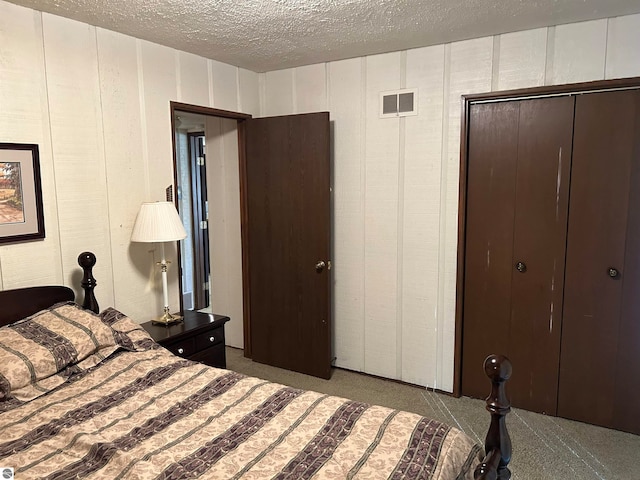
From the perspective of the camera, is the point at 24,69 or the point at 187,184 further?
the point at 187,184

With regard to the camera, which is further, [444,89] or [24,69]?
[444,89]

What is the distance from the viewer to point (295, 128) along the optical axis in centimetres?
349

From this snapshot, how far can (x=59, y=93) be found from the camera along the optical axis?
2.45 meters

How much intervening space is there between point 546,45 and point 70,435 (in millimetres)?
3132

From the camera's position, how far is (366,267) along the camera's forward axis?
11.6 feet

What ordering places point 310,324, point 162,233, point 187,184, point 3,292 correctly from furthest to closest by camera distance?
point 187,184 → point 310,324 → point 162,233 → point 3,292

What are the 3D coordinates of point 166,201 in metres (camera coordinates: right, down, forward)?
(-1.02, -0.26, 3.02)

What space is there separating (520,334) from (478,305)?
319 millimetres

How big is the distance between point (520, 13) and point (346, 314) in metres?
2.36

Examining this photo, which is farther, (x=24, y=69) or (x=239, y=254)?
(x=239, y=254)

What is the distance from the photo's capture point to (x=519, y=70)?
2.85 meters

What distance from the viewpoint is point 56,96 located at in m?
2.44

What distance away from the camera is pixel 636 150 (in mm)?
2590

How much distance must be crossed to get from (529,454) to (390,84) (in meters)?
2.52

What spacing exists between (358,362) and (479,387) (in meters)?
0.94

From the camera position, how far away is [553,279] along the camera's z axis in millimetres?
2895

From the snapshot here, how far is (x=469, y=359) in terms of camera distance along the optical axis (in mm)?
3229

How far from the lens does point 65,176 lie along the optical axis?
2496mm

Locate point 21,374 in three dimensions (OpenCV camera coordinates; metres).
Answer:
(-1.21, 0.55, 1.85)

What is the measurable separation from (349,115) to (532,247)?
161 centimetres

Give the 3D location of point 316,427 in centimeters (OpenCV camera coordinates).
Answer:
(-1, 67, 163)

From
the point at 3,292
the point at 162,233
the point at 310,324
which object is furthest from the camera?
the point at 310,324
